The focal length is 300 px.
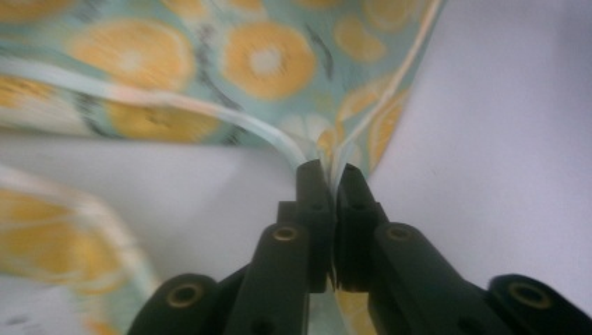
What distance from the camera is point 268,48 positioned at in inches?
5.98

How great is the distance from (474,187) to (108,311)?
0.154 metres

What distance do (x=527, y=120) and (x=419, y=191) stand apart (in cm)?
8.3

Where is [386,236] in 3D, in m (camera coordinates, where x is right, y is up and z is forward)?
(0.021, -0.016, 0.071)

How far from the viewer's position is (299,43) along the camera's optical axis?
15.6 cm

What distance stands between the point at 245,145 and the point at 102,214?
0.060 m

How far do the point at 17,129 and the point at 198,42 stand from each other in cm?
8.1

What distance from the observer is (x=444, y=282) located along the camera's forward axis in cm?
5.6

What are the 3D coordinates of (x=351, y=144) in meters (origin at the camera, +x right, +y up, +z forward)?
(0.022, 0.009, 0.123)

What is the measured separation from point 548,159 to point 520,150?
0.053ft

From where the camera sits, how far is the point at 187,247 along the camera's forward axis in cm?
11.5

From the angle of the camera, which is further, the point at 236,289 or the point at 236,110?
the point at 236,110

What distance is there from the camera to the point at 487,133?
0.158 meters

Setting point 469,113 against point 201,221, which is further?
point 469,113

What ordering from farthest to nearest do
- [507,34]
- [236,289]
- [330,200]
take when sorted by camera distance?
[507,34]
[330,200]
[236,289]

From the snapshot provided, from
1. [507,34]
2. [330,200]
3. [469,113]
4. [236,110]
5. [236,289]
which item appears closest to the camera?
[236,289]

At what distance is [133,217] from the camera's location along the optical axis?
4.53 inches

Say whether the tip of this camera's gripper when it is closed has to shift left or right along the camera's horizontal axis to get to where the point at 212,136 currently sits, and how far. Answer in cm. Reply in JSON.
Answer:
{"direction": "left", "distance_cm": 4.5}

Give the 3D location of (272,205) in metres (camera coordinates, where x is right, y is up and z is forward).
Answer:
(-0.010, -0.016, 0.125)

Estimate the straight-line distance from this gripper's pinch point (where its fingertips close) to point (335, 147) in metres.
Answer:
0.019

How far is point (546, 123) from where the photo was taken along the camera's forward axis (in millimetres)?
167

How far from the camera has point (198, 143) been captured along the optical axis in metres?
0.128

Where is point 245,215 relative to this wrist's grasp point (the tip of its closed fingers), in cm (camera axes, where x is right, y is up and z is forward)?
(-3.0, -1.2, 0.9)

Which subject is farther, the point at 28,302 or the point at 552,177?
the point at 552,177

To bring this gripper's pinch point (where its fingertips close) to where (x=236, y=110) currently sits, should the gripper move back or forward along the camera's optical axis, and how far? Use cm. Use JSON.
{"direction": "forward", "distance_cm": 2.3}

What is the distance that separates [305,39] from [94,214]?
0.406 ft

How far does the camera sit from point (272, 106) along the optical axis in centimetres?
14.1
